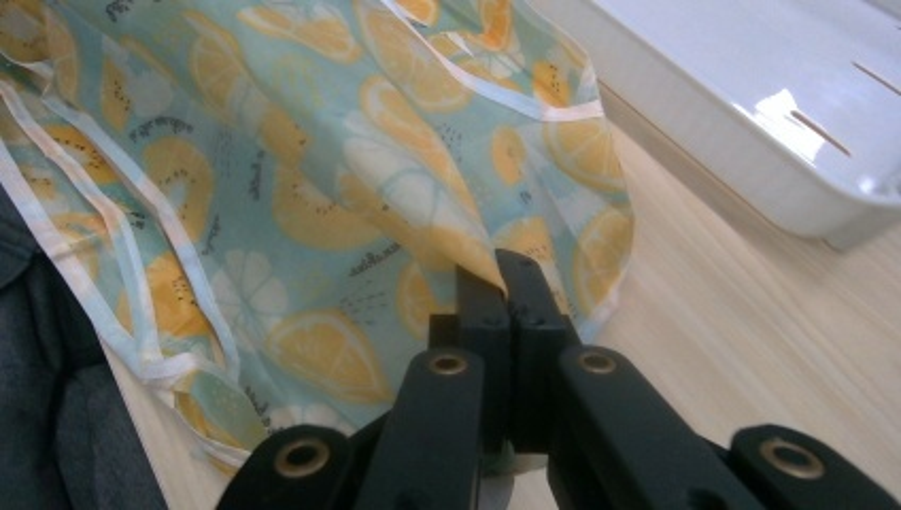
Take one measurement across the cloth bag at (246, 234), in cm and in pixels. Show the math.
True span ≈ 22.7 cm
Endpoints: (35, 234), (630, 234)
Span in pixels = 630 - 35 = 595 px
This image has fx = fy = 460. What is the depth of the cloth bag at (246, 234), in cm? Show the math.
Depth = focal length * true span / span in pixels = 460 * 22.7 / 595 = 17.5 cm
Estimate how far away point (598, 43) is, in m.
0.232
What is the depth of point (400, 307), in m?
0.132
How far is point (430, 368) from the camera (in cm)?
6.8
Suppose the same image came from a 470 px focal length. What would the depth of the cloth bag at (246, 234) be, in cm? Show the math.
Depth = focal length * true span / span in pixels = 470 * 22.7 / 595 = 17.9 cm
